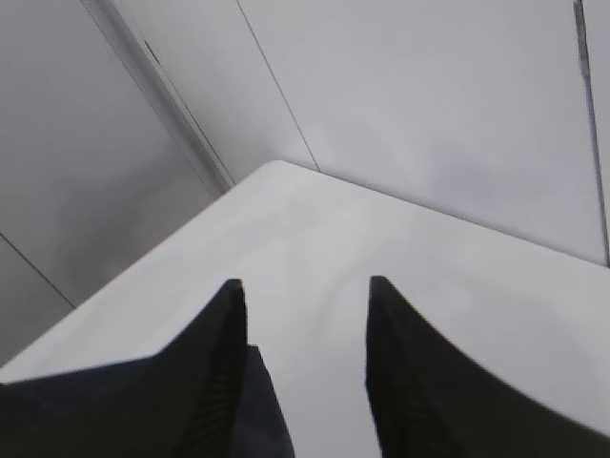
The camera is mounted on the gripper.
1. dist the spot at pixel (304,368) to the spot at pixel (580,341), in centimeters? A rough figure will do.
22
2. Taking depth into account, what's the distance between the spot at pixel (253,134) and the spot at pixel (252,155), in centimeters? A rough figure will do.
8
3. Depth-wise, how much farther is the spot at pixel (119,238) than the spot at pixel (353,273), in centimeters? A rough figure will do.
48
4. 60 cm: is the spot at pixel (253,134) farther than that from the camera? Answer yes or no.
yes
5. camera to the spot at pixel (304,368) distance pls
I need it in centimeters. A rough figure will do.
43
